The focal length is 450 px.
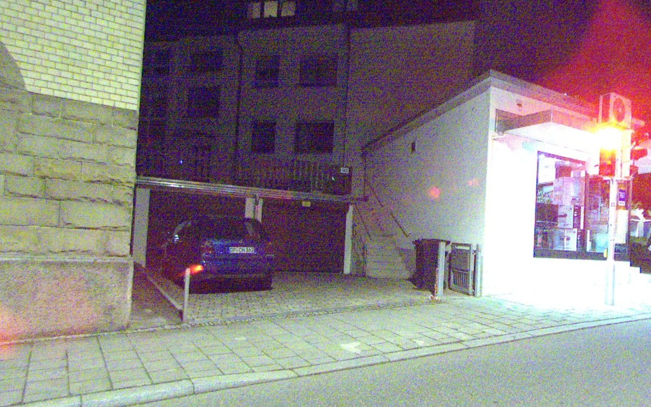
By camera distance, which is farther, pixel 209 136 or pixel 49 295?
pixel 209 136

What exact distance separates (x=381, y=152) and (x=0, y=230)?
11466mm

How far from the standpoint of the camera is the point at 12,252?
5101 mm

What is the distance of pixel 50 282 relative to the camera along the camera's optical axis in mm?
5192

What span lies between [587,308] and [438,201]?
4.03 m

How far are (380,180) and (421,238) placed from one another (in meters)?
5.29

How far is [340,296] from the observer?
8.02 metres

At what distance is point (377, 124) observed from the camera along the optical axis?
57.3 feet

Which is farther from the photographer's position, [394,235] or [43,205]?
[394,235]

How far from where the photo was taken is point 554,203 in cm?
1079

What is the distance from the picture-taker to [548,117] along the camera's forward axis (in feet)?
26.5

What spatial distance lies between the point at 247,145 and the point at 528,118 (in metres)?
13.2

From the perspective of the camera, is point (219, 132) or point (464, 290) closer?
point (464, 290)

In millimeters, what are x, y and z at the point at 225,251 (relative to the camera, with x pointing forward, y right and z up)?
(8060, -1791, -831)

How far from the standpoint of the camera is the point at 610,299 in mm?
8417

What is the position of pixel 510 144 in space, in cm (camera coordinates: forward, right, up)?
(933, 385, 118)

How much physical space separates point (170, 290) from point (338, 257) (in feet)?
21.0

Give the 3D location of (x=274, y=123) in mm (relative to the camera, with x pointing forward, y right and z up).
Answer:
(19115, -2127, 3208)

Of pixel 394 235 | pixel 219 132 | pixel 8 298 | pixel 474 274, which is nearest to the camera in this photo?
pixel 8 298

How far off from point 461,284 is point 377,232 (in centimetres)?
475

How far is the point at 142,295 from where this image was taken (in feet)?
25.0

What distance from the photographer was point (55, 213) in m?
5.34

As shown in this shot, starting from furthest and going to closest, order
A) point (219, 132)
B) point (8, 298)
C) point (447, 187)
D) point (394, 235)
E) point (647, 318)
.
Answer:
1. point (219, 132)
2. point (394, 235)
3. point (447, 187)
4. point (647, 318)
5. point (8, 298)
